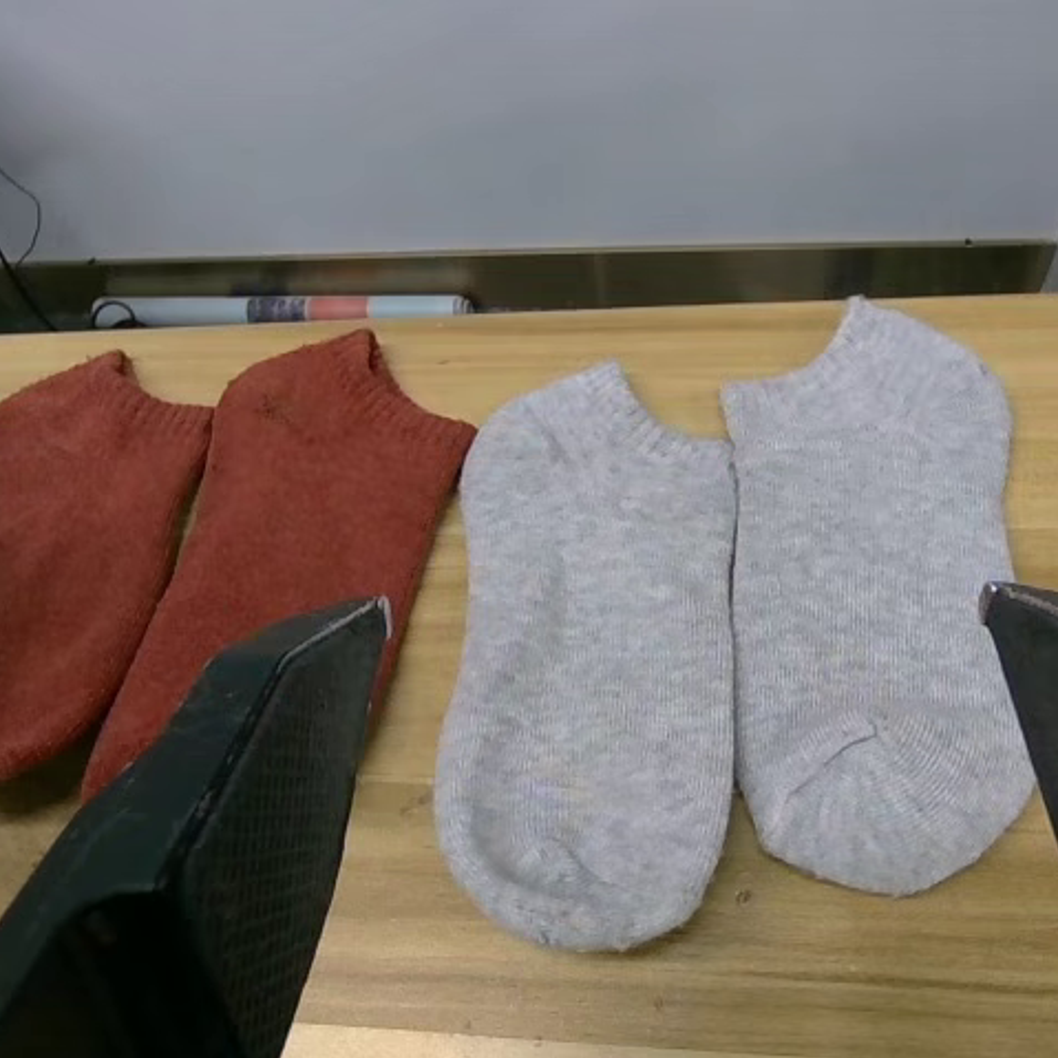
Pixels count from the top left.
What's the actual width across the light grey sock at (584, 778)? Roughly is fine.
8 centimeters

